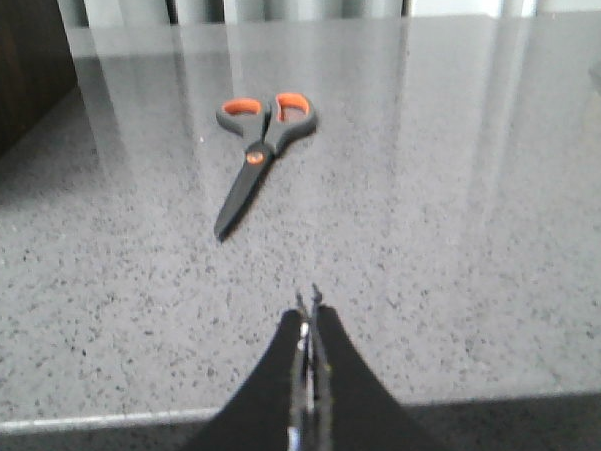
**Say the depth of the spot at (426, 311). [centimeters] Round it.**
21

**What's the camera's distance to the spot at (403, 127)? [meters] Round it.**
0.37

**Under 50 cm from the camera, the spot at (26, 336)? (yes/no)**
yes

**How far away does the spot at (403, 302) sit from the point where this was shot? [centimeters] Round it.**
21

